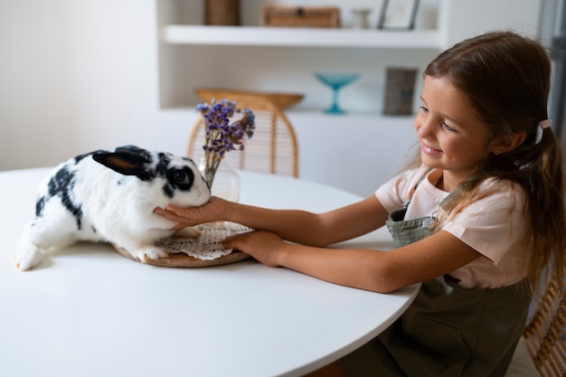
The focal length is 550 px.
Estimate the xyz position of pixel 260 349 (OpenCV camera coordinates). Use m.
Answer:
(-0.03, 0.21, 0.74)

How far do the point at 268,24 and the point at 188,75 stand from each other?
57 centimetres

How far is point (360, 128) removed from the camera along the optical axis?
262 cm

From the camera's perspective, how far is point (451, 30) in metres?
2.44

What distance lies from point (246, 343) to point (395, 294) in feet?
0.94

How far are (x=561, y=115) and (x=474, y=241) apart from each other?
78.6 inches

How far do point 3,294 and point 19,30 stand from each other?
221cm

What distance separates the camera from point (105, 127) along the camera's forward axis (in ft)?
9.13

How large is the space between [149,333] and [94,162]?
0.41 metres

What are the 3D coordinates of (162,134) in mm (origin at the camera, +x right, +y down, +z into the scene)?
(-595, -267, 2734)

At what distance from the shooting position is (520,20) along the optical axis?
238cm

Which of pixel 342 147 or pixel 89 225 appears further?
pixel 342 147

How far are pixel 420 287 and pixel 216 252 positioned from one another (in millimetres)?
383

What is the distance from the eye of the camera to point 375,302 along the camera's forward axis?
880mm

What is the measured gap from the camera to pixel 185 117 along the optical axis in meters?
2.68

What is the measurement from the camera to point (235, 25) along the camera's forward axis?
9.36 ft

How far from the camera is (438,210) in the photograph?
41.3 inches

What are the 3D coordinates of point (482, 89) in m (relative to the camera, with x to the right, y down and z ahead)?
(0.34, -0.17, 0.95)

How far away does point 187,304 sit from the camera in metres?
0.86

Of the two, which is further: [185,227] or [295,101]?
[295,101]

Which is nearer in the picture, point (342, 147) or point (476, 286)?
point (476, 286)

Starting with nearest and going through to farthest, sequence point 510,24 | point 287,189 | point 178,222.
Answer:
point 178,222 < point 287,189 < point 510,24

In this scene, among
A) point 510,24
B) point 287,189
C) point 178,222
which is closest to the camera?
point 178,222
